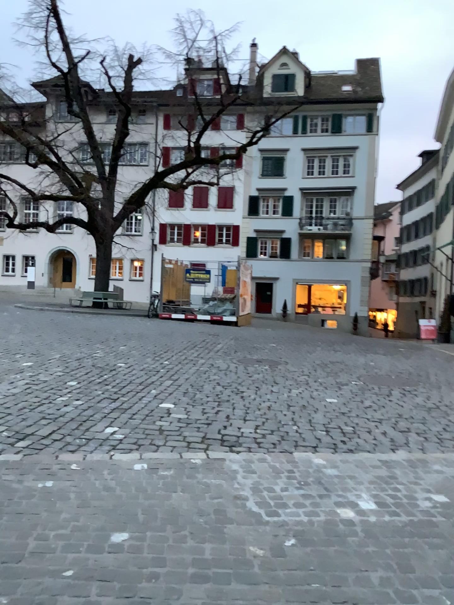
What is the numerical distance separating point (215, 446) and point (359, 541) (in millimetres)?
1697

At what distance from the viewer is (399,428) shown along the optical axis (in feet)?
15.9

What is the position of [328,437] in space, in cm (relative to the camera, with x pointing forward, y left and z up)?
(452, -93, -128)

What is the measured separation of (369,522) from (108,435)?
92.2 inches

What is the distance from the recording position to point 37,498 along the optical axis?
9.76 ft

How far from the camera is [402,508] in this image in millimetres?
3139

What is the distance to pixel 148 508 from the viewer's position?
9.54 feet

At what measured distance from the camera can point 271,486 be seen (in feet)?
11.0

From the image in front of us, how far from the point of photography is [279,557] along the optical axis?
2465mm

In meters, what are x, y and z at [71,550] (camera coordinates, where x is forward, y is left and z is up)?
(2.40, 0.75, -1.23)

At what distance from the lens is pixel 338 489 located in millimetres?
3375

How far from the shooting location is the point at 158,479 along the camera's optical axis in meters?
3.36

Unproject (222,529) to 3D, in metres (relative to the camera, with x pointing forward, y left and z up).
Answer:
(2.69, 0.02, -1.26)

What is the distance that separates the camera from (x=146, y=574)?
2.27 m
